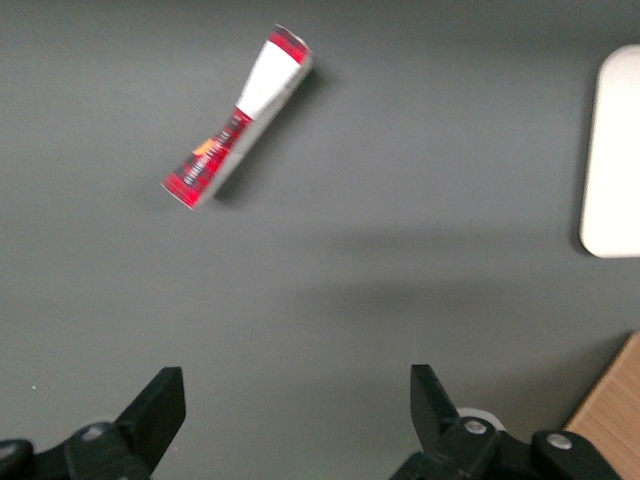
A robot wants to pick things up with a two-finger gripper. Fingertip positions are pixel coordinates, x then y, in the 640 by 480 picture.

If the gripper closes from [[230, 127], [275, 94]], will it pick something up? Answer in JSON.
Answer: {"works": false, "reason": "too_narrow"}

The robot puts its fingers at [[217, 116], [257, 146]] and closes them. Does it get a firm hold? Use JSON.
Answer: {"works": true}

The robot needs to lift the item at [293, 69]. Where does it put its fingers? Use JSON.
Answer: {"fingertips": [[218, 108], [262, 146]]}

